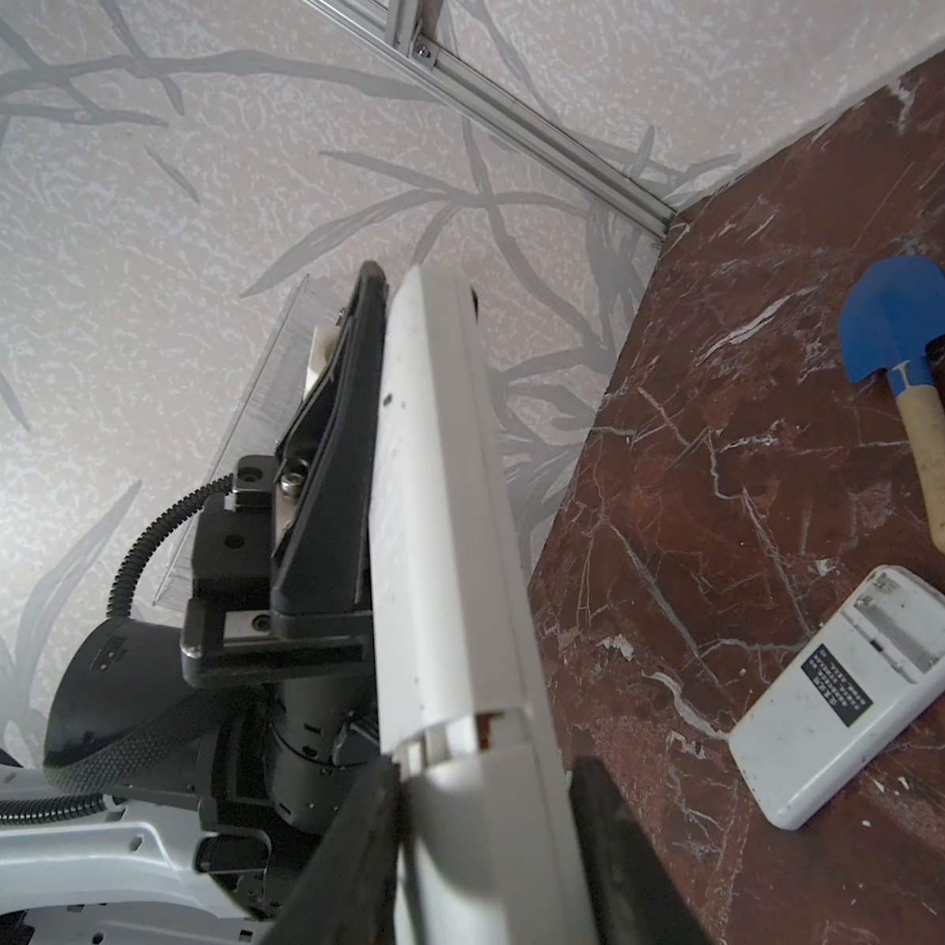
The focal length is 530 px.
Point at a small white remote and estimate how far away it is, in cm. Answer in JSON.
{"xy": [900, 641], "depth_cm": 24.9}
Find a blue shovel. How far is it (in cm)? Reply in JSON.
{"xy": [900, 309], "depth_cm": 32.4}
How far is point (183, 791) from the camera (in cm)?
19.2
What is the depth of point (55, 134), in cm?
57.8
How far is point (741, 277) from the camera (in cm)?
50.4
